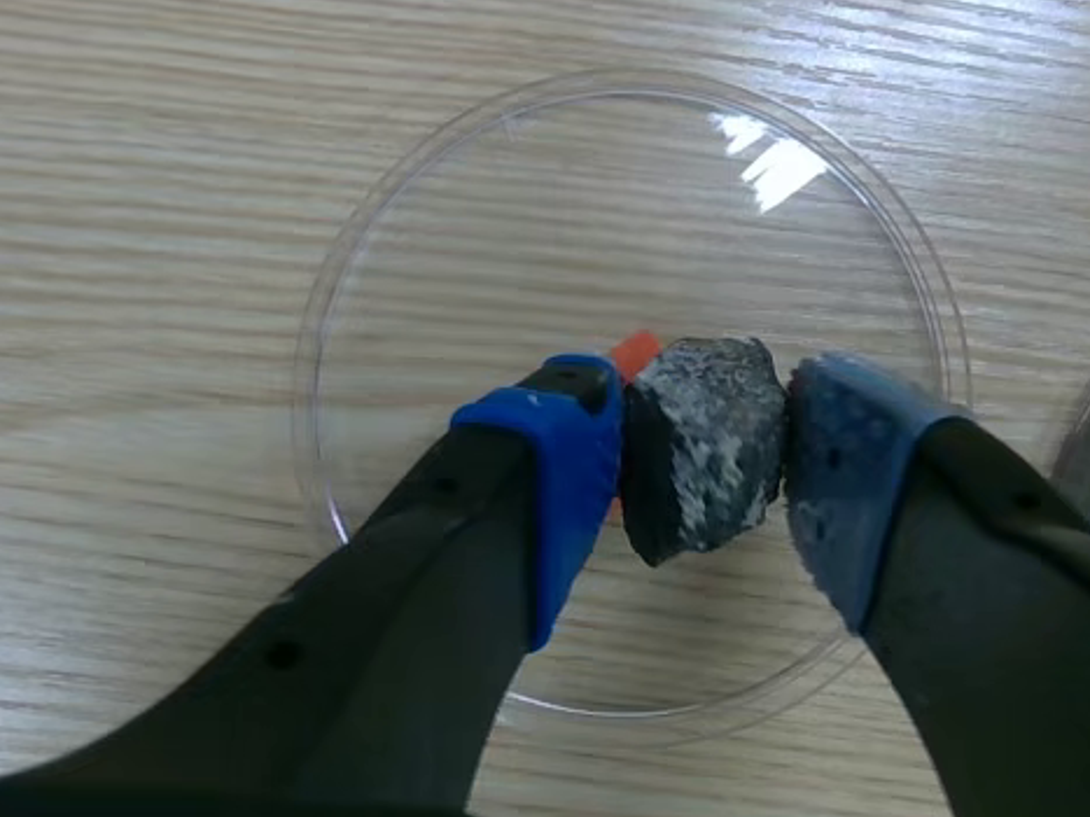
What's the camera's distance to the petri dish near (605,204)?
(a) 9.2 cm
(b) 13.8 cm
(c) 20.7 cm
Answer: b
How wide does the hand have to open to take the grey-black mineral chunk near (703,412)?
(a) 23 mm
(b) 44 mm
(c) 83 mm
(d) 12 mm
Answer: a
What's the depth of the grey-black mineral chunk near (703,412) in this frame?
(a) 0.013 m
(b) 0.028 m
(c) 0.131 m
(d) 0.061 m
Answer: c
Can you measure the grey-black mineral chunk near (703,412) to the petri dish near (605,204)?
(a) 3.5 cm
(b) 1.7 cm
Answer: a
